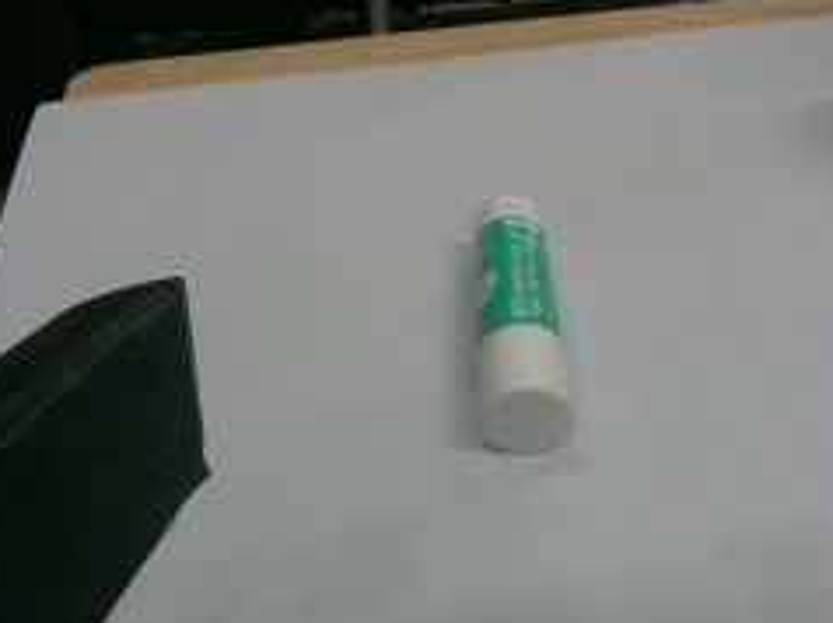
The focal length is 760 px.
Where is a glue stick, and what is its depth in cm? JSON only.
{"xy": [526, 407], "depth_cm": 20.2}
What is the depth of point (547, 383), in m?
0.201
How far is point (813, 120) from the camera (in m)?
0.377
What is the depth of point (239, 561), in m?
0.186
